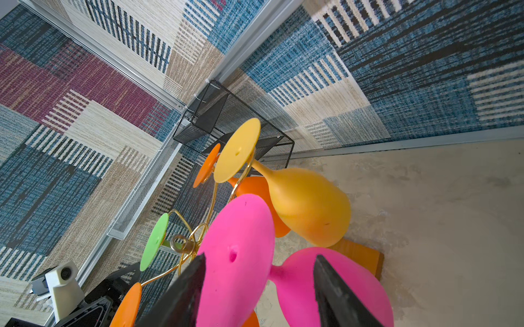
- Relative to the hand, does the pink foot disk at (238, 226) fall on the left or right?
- Left
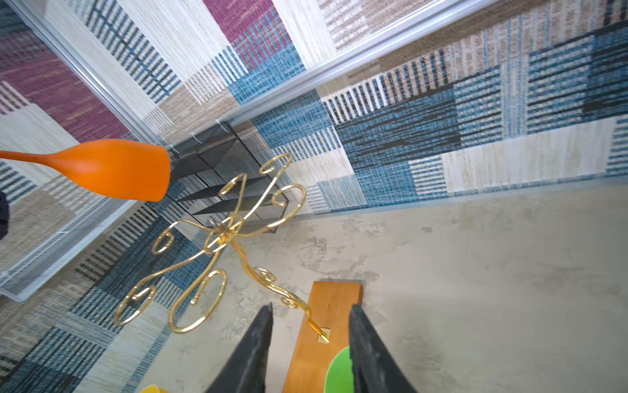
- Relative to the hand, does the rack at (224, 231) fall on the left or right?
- Left
